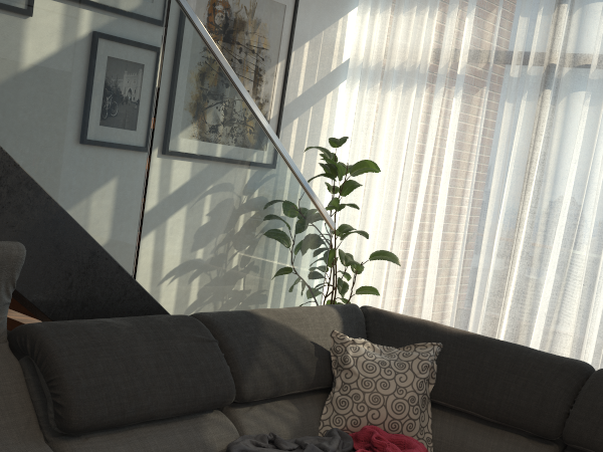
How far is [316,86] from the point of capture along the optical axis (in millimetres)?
5304

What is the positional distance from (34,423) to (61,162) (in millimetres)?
766

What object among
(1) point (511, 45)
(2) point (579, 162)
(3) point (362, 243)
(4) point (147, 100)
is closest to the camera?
(4) point (147, 100)

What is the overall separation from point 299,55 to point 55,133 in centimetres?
279

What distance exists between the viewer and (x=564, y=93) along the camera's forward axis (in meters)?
4.65

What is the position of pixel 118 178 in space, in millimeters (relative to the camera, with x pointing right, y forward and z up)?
(-565, 2735, 147)

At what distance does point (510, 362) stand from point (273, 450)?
3.00ft

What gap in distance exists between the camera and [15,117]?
2419mm

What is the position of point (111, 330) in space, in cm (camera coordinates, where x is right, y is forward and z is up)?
(-53, 246, -29)

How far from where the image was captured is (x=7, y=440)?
212cm

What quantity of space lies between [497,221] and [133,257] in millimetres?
2501

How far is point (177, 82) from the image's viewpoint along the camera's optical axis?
2.87 m

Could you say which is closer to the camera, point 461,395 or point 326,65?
point 461,395

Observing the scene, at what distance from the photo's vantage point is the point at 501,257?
478cm

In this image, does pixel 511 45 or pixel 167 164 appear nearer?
pixel 167 164

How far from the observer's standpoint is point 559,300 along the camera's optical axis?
4605mm

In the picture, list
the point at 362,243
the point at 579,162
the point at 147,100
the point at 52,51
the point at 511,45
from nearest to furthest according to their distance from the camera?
the point at 52,51
the point at 147,100
the point at 579,162
the point at 511,45
the point at 362,243

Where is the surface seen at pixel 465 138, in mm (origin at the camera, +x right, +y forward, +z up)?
(898, 4951, 480)

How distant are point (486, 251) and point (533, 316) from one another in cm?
42

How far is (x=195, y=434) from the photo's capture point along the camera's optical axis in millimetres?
2537

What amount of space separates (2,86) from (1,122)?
0.09 metres

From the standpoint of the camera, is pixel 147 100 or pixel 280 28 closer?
pixel 147 100

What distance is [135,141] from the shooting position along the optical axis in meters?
2.77
